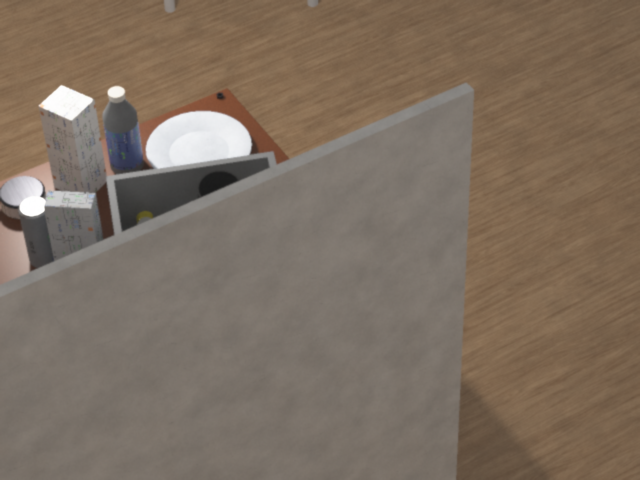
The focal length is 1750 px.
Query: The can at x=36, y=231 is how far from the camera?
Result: 3.03 metres, roughly.
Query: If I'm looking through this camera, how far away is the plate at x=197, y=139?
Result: Approximately 3.32 metres.
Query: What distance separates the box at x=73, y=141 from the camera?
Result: About 3.11 metres.
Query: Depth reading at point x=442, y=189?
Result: The camera is 2.64 metres from point x=442, y=189.
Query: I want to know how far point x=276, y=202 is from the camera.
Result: 2.46 metres, roughly.
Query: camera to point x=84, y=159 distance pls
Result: That's 3.15 metres.
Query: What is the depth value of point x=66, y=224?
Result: 3.00 metres from the camera.
